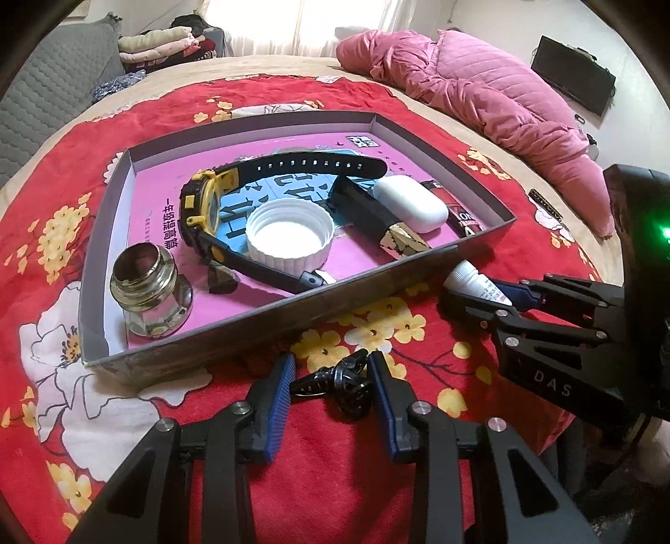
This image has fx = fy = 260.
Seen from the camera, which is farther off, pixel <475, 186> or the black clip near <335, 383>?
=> pixel <475, 186>
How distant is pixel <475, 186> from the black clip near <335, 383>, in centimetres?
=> 21.6 centimetres
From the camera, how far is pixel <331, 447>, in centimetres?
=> 9.7 centimetres
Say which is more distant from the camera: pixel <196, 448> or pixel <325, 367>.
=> pixel <325, 367>
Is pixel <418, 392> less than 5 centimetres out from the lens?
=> no
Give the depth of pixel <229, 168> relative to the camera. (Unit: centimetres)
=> 13.2 centimetres
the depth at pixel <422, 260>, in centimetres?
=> 12.7 centimetres
